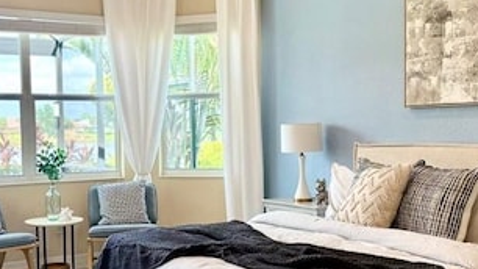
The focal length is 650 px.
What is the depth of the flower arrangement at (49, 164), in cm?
585.2
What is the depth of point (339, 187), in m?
4.594
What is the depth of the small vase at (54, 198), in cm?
569.5
